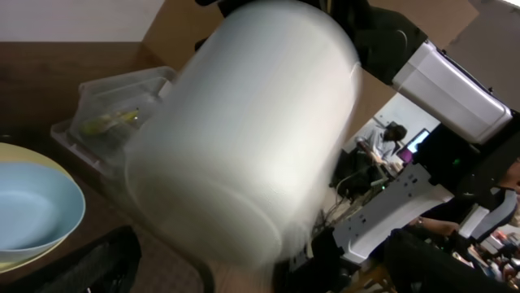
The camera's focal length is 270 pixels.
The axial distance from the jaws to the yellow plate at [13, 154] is 242 millimeters.
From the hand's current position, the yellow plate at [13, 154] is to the left.
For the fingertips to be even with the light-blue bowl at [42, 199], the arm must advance 209 millimeters.
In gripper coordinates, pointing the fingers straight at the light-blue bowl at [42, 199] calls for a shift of 291 millimeters to the left and 143 millimeters down.
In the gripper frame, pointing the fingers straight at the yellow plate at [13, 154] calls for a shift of 337 millimeters to the left and 93 millimeters down.
